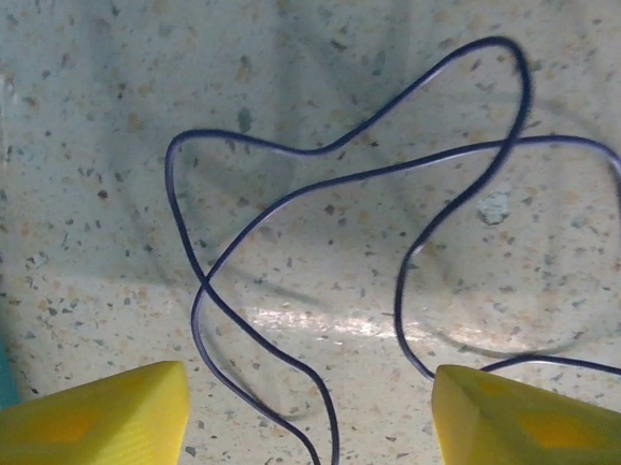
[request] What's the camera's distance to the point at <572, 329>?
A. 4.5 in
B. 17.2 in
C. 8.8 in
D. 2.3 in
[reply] A
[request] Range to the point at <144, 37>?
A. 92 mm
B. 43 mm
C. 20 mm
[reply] A
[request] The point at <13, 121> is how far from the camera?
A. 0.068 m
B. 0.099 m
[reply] B
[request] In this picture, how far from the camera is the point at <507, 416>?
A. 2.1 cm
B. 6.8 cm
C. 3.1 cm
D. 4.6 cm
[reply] B
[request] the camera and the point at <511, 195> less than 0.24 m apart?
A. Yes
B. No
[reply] A
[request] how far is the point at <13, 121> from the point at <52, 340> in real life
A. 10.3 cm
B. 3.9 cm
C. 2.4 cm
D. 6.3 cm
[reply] D
